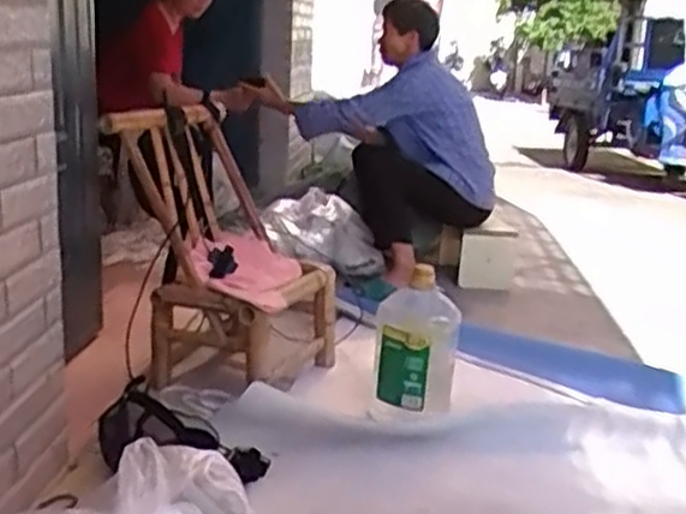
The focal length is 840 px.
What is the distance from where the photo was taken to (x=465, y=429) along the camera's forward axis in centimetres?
177.4

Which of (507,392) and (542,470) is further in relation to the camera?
(507,392)

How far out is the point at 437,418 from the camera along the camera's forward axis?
5.886 ft

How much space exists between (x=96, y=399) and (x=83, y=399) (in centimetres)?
3.3

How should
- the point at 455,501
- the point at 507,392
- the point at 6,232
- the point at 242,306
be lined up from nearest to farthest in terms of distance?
the point at 6,232
the point at 455,501
the point at 242,306
the point at 507,392

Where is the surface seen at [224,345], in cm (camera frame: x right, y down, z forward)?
(-25.0, 18.6, 176.6)

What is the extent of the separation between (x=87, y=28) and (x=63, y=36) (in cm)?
6.5

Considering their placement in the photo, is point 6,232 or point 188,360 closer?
point 6,232

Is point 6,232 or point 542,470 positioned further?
point 542,470

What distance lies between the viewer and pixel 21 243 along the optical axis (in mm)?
1241

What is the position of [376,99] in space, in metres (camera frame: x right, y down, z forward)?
(0.111, -0.524, 2.806)

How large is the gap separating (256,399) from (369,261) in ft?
3.819

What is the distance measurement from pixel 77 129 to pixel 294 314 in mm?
674

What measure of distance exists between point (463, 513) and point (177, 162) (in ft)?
3.267

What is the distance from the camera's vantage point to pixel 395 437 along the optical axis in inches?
66.01

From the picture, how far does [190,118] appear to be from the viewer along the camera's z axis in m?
2.070

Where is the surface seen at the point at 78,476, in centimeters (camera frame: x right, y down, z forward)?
(-47.7, 39.6, 150.5)

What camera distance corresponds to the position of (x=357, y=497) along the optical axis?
4.886ft

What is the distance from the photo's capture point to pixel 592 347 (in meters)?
2.328

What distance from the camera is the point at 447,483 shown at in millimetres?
1567

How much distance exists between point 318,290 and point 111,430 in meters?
0.676

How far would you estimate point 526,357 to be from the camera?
2.175 metres

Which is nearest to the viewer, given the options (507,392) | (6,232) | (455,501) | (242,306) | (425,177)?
(6,232)
